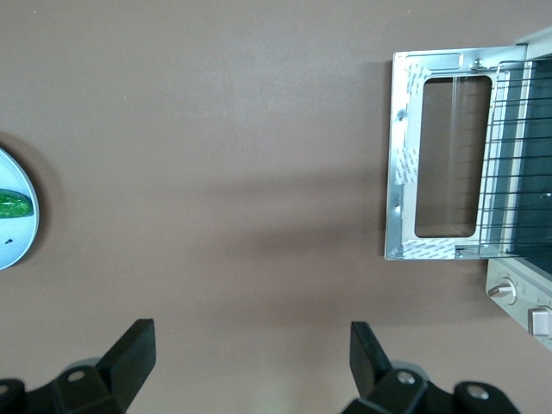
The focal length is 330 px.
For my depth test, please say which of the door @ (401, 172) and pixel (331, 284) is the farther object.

pixel (331, 284)

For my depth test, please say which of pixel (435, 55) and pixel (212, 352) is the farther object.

pixel (212, 352)

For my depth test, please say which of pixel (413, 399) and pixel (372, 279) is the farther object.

pixel (372, 279)

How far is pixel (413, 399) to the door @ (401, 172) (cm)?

41.4

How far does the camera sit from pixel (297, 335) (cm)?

56.5

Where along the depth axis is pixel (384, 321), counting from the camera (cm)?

55.5

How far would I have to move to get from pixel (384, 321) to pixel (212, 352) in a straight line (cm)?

30.0

